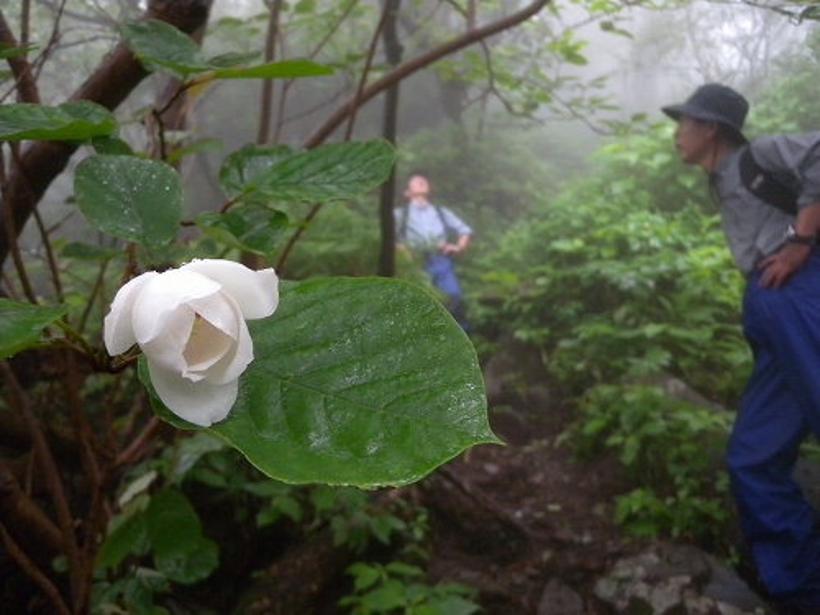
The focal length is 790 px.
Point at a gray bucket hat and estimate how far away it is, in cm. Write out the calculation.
Position in the image: (714, 107)
Edge pixels: (663, 107), (747, 112)
Size in pixels = √((747 - 663)² + (112 - 107)²) = 84 px
Actual size ≈ 32.3 cm
Distance = focal length · actual size / size in pixels = 790 · 32.3 / 84 = 303.8 cm
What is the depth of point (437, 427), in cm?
109.1
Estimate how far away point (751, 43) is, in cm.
310.6
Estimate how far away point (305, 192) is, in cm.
139.0
